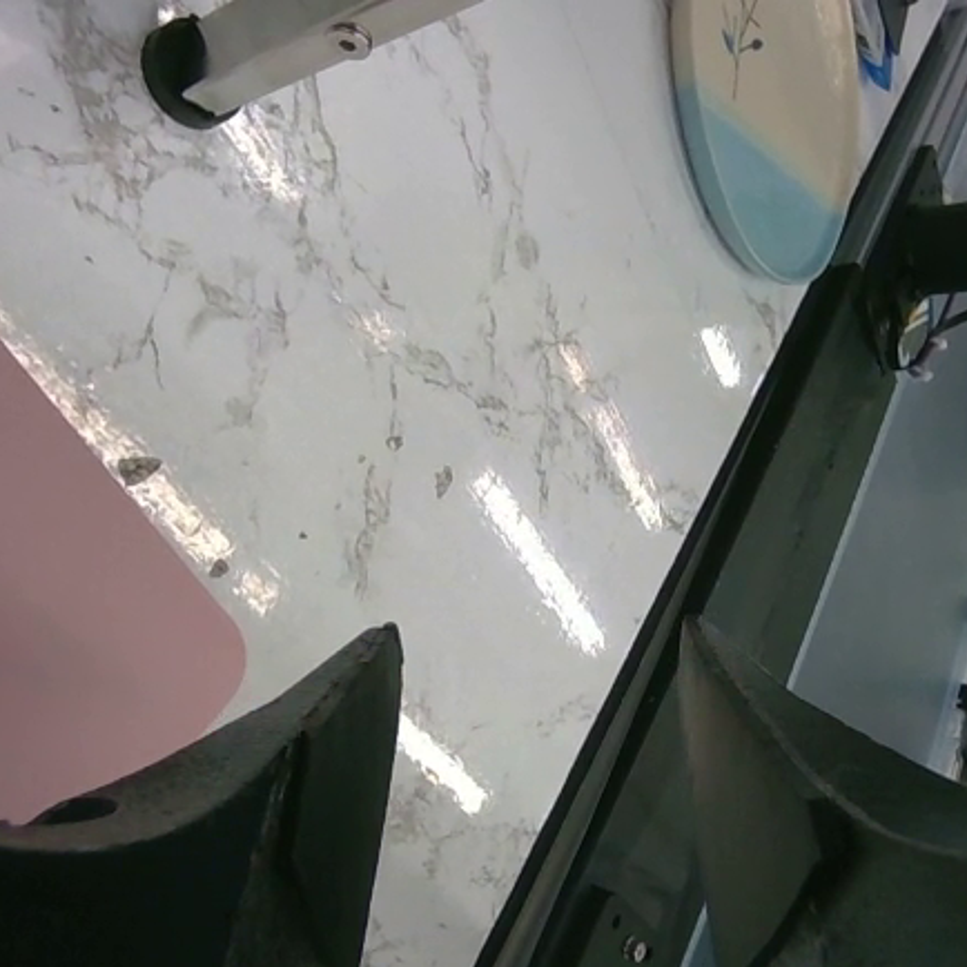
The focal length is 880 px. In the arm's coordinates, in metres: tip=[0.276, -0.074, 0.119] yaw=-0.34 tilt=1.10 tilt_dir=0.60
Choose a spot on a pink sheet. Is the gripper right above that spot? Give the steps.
Pink sheet: at (25, 647)
Where the gripper would land: (227, 593)
Offset right in the picture ~ -0.045 m
Offset up in the picture ~ -0.007 m
Picture right, in the arm's axes = (cos(yaw), sin(yaw)) = (cos(-0.34), sin(-0.34)) = (0.943, -0.333)
Picture up, in the arm's axes = (-sin(yaw), cos(yaw)) = (0.333, 0.943)
Move = offset right * picture right + offset up * picture up = -0.045 * (0.943, -0.333) + (-0.007) * (0.333, 0.943) = (-0.045, 0.008) m
Goal = tip + move = (0.276, -0.074) + (-0.045, 0.008) = (0.231, -0.066) m
Distance to move = sqrt((-0.045)**2 + 0.008**2) = 0.046 m
Lined up (within 0.02 m)? 0.046 >= 0.02, so no
